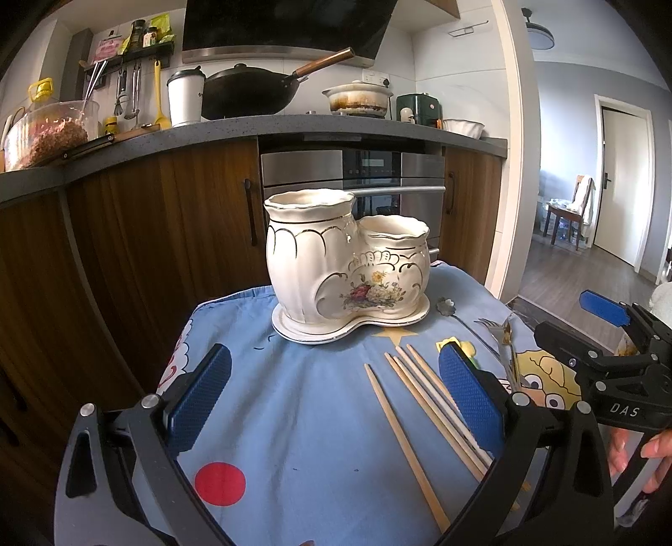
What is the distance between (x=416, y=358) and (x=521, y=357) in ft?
0.42

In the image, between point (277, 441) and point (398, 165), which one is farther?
point (398, 165)

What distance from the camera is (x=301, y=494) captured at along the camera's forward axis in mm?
127

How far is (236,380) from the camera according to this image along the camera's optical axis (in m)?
0.22

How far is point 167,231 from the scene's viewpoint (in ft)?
1.53

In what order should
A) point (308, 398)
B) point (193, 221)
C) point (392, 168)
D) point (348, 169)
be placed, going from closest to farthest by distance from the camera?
point (308, 398) < point (193, 221) < point (348, 169) < point (392, 168)

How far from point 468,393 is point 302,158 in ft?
1.89

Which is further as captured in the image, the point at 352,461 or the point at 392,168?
the point at 392,168

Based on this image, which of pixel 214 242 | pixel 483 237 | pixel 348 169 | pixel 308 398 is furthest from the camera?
pixel 483 237

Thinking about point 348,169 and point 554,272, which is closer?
point 348,169

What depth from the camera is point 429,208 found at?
0.78 metres

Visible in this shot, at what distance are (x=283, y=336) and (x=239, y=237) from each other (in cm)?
36.3

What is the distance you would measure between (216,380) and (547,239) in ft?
11.20

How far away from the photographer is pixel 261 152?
51.3 cm

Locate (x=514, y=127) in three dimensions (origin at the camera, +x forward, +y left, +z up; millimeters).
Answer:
(767, -784, 638)

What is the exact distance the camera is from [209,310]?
1.031ft

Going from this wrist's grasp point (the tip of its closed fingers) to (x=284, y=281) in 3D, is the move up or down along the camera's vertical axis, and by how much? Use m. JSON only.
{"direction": "up", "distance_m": 0.030}

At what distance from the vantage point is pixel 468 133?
862mm

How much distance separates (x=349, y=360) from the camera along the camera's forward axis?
24.9 centimetres

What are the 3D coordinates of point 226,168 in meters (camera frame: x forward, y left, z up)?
(0.478, 0.223, 0.225)

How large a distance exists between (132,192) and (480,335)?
0.65 m

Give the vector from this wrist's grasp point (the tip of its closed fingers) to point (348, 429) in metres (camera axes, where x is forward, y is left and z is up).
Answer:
(0.047, -0.013, -0.086)

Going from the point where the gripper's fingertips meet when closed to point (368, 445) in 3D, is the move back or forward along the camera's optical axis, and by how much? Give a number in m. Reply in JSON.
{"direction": "forward", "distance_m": 0.032}

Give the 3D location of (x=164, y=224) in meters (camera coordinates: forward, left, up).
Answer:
(0.457, 0.358, 0.109)

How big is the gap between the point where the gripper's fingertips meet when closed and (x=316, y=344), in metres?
0.15

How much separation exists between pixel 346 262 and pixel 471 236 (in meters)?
0.94

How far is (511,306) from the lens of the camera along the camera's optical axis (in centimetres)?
116.1
